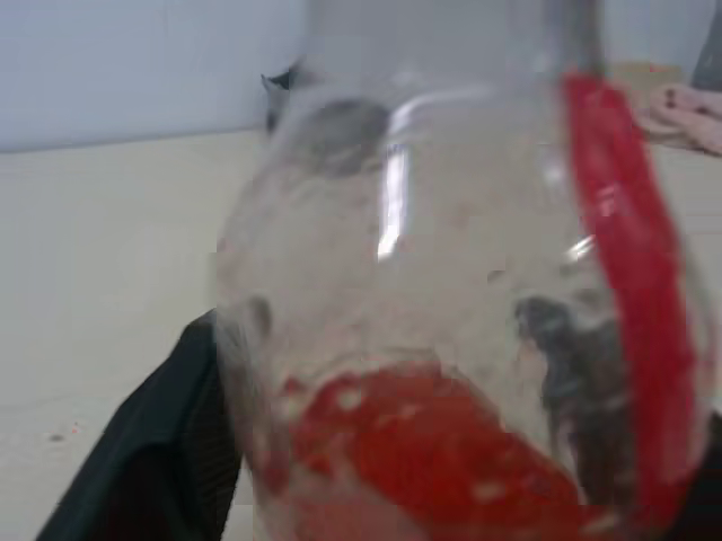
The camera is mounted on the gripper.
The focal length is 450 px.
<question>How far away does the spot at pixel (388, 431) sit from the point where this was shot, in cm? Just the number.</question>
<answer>7.4</answer>
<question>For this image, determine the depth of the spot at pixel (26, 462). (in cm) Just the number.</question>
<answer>16.4</answer>
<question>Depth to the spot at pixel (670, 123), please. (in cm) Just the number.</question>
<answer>46.4</answer>
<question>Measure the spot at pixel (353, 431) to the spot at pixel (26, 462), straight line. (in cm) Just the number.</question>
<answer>16.1</answer>
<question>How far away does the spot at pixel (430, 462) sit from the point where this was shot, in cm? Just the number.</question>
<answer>7.1</answer>
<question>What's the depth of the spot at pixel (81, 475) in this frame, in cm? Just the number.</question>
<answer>6.0</answer>
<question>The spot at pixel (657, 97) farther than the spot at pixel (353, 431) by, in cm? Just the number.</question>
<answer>39.9</answer>
